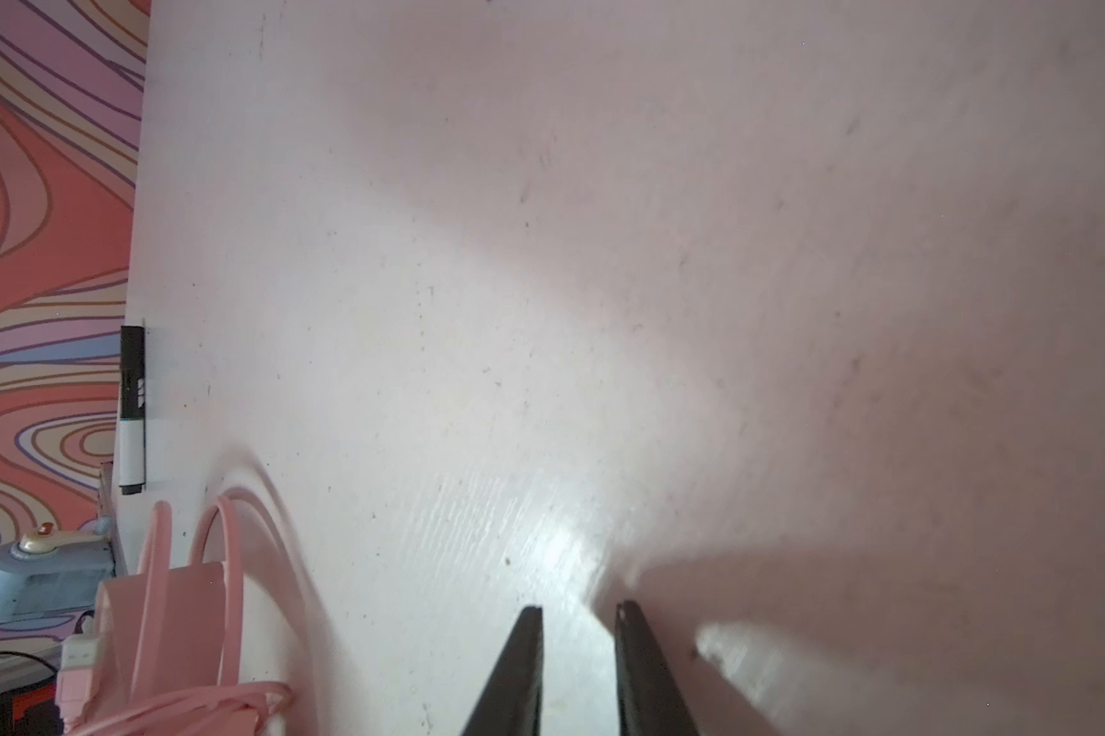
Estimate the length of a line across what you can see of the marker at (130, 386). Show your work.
Physical size ≈ 14.6 cm
Endpoints: (130, 326), (131, 494)
Size in the image = √((131 − 130)² + (494 − 326)²) = 168 px
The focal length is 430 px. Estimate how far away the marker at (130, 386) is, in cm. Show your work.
Distance from the camera = focal length × physical size ÷ size in the image = 430 × 14.6 ÷ 168 = 37.4 cm
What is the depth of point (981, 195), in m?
0.063
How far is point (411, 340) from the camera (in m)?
0.148
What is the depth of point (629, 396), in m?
0.098
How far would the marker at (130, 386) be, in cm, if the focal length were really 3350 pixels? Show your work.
Distance from the camera = focal length × physical size ÷ size in the image = 3350 × 14.6 ÷ 168 = 291.1 cm
